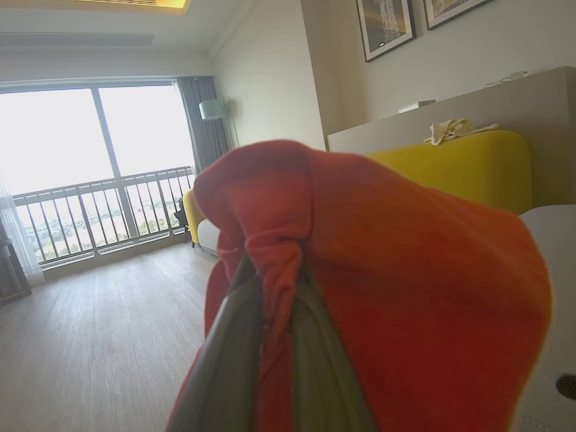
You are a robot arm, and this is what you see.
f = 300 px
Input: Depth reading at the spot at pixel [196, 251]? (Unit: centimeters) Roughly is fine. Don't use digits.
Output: Two hundred eighty-nine centimetres.
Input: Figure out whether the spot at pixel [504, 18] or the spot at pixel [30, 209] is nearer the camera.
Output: The spot at pixel [504, 18].
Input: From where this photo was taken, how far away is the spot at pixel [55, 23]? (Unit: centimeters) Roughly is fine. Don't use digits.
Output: Two hundred thirty-five centimetres.
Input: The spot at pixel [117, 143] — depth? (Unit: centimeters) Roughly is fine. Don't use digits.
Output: Three hundred twenty-two centimetres.
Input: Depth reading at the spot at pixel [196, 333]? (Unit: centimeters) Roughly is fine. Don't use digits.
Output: One hundred thirty-five centimetres.
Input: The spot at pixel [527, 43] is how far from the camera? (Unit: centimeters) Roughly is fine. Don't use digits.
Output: One hundred forty-four centimetres.
